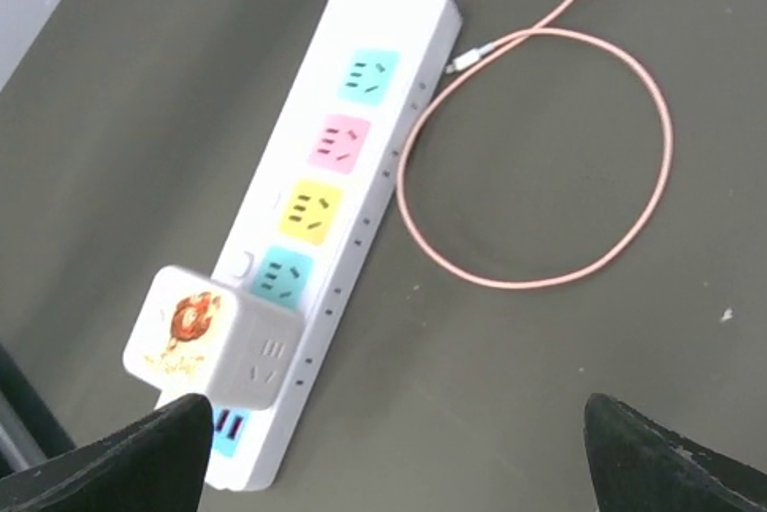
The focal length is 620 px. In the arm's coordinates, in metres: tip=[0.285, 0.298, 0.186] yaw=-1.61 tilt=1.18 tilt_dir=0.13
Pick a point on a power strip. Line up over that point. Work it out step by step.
Power strip: pixel (324, 183)
Going straight down, the gripper lands at: (534, 452)
Gap right in the image ~ -0.103 m
Gap up in the image ~ 0.148 m
Image right, in the arm's axes = (cos(yaw), sin(yaw)) = (cos(-1.61), sin(-1.61)) = (-0.039, -0.999)
Image up, in the arm's axes = (-sin(yaw), cos(yaw)) = (0.999, -0.039)
Move = gap right * image right + gap up * image up = -0.103 * (-0.039, -0.999) + 0.148 * (0.999, -0.039) = (0.152, 0.097) m
Goal = tip + move = (0.285, 0.298) + (0.152, 0.097) = (0.437, 0.395) m
Length of the move = sqrt(0.152**2 + 0.097**2) = 0.180 m
Lined up before the move (within 0.02 m)? 0.180 >= 0.02, so no
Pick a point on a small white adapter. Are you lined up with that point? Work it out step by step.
Small white adapter: pixel (217, 341)
Going straight down, the gripper lands at: (534, 452)
Gap right in the image ~ -0.124 m
Gap up in the image ~ 0.046 m
Image right, in the arm's axes = (cos(yaw), sin(yaw)) = (cos(-1.61), sin(-1.61)) = (-0.039, -0.999)
Image up, in the arm's axes = (-sin(yaw), cos(yaw)) = (0.999, -0.039)
Move = gap right * image right + gap up * image up = -0.124 * (-0.039, -0.999) + 0.046 * (0.999, -0.039) = (0.051, 0.122) m
Goal = tip + move = (0.285, 0.298) + (0.051, 0.122) = (0.336, 0.420) m
Length of the move = sqrt(0.051**2 + 0.122**2) = 0.132 m
Lined up (within 0.02 m)? 0.132 >= 0.02, so no
